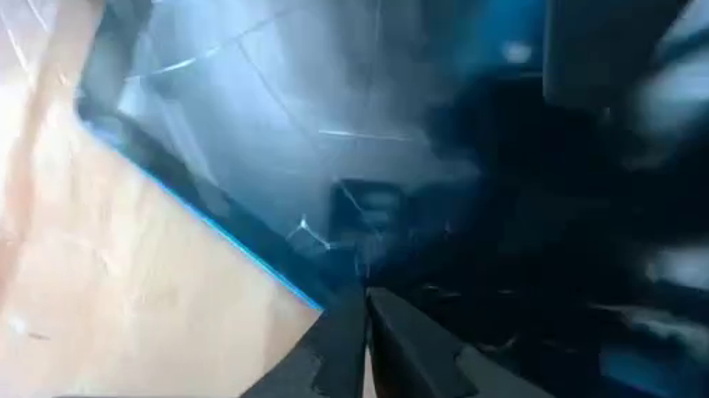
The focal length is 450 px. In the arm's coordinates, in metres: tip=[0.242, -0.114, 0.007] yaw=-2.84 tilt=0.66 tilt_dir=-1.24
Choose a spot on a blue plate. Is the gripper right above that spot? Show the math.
Blue plate: at (322, 275)
Where the gripper would land: (359, 319)
Offset right in the picture ≈ -0.011 m
Offset up in the picture ≈ 0.012 m
Picture right, in the arm's axes = (cos(yaw), sin(yaw)) = (cos(-2.84), sin(-2.84)) = (-0.955, -0.297)
Picture up, in the arm's axes = (-sin(yaw), cos(yaw)) = (0.297, -0.955)
Move = offset right * picture right + offset up * picture up = -0.011 * (-0.955, -0.297) + 0.012 * (0.297, -0.955) = (0.014, -0.008) m
Target = tip + move = (0.242, -0.114) + (0.014, -0.008) = (0.256, -0.122) m
Distance to move = sqrt(0.014^2 + (-0.008)^2) = 0.016 m
Lined up (within 0.02 m)? 0.016 < 0.02, so yes
